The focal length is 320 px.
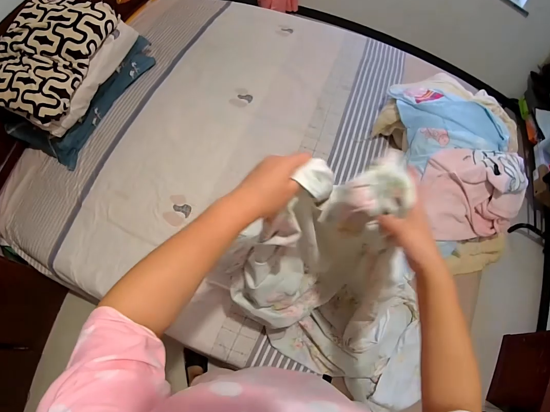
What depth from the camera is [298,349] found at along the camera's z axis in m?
0.964

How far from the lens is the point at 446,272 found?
1.272 ft

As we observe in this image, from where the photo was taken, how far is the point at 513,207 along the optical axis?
0.969 meters

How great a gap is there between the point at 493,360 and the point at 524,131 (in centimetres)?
184.6

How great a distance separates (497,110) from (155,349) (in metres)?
1.334

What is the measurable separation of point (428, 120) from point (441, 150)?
12.0 cm

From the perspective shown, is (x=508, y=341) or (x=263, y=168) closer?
(x=263, y=168)

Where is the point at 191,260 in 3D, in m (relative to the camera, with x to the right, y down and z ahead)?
(-0.103, 0.067, 0.381)

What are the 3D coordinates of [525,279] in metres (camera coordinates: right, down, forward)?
(1.705, 0.444, 1.583)

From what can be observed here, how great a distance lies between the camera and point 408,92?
1124 millimetres

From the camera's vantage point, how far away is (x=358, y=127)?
1357mm

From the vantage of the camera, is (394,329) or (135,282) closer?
(135,282)

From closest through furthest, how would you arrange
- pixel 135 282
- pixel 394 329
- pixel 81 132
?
pixel 135 282 < pixel 394 329 < pixel 81 132

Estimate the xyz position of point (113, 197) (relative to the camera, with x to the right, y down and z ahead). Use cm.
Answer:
(-66.3, -4.3, 118.0)

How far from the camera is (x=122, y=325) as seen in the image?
0.312 metres

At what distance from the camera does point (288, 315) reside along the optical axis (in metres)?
0.824

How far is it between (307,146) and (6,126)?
140.8 cm

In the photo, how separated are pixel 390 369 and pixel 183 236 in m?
0.895

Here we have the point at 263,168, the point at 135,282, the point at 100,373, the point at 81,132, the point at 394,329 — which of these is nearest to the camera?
the point at 100,373

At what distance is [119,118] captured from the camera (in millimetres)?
1308

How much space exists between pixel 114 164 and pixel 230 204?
3.517 feet

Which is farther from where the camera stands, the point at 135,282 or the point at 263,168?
the point at 263,168

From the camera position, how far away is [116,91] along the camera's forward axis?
1.322 metres
